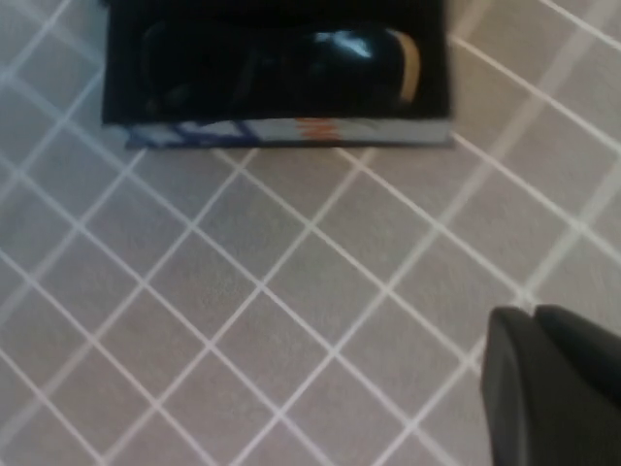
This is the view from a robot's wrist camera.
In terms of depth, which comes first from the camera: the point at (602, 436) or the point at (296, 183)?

The point at (602, 436).

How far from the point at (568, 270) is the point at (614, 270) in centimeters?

2.0cm.

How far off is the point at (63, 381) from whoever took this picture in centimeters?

31.7cm.

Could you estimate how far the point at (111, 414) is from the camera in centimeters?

31.0cm.

